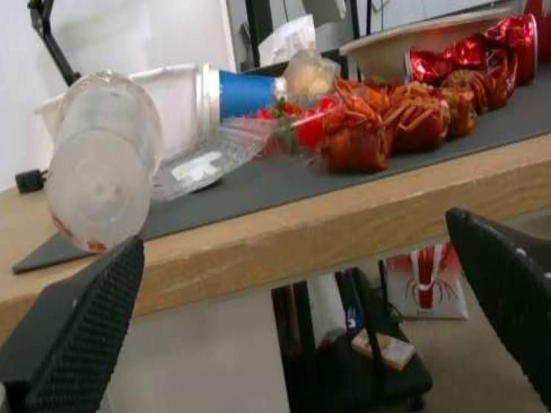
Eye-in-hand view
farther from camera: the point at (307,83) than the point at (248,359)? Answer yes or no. no
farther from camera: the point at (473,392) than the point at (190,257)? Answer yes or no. yes
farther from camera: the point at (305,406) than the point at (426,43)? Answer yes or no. yes
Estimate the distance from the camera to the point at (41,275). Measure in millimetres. ~216 millimeters
